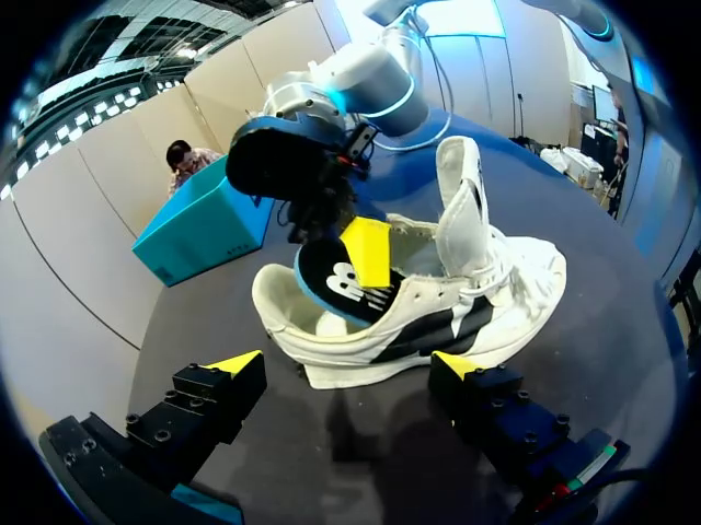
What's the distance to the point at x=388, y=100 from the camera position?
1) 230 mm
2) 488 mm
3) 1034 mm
1
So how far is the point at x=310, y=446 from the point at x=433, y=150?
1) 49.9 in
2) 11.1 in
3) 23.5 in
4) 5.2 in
3
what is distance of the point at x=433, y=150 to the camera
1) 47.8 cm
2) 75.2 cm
1
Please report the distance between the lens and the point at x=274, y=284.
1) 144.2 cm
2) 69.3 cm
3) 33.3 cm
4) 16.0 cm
4
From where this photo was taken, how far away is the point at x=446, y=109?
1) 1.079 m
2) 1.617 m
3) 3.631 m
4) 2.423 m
2
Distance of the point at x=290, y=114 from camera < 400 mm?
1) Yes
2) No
1
